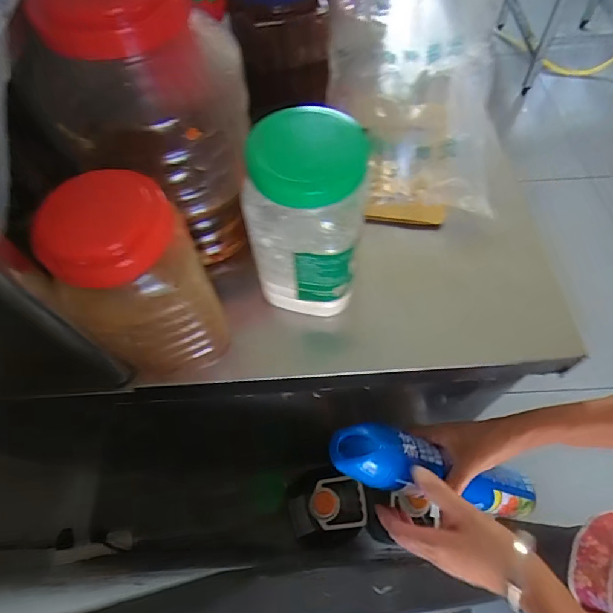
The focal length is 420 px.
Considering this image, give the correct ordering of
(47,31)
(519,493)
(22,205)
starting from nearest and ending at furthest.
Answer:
1. (47,31)
2. (22,205)
3. (519,493)

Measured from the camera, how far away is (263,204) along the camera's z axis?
0.332m

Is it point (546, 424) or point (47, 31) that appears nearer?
point (47, 31)

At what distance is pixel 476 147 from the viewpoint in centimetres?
54.0

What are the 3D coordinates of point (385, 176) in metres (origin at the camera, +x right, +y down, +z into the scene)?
(0.090, -0.147, 0.481)

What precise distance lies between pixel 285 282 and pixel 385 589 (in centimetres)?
30.4

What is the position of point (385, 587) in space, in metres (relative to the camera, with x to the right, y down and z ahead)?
(0.074, 0.265, 0.399)

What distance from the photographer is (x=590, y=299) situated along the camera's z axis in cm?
196.5

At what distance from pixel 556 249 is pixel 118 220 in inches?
81.14

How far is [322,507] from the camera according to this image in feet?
2.645

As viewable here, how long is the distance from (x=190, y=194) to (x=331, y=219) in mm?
150

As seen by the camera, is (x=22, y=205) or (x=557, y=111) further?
(x=557, y=111)

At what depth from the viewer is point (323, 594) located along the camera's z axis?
379 mm

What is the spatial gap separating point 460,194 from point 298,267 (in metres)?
0.261

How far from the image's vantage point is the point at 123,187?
296 millimetres

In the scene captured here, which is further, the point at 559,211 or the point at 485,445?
the point at 559,211

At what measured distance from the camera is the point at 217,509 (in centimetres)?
101.3

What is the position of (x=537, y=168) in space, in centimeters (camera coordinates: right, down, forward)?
(97.0, -57.9, 177.8)

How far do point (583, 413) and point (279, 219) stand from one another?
0.353 m

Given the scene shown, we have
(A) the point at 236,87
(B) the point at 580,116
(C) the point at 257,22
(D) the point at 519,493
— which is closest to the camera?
(A) the point at 236,87

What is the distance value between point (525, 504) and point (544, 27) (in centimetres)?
168.0

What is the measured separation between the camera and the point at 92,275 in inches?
10.82

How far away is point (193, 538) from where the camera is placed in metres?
1.002
